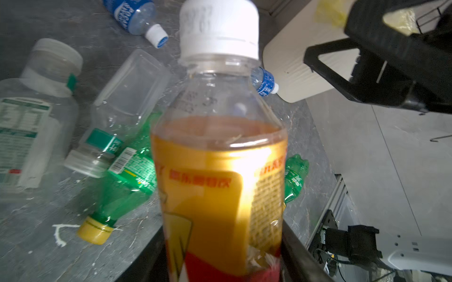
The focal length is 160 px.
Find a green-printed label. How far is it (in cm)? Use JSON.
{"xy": [102, 140], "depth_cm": 18.7}
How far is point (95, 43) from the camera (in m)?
0.24
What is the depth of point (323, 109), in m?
0.68
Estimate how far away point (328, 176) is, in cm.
62.6
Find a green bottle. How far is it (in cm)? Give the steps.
Location: (129, 181)
Edge pixels: (109, 168), (150, 196)
Apparent span = sqrt((150 - 109)^2 + (196 - 168)^2) = 50 px
Physical span: about 5.6 cm
Depth = focal length * physical span / apparent span = 160 * 5.6 / 50 = 17.9 cm
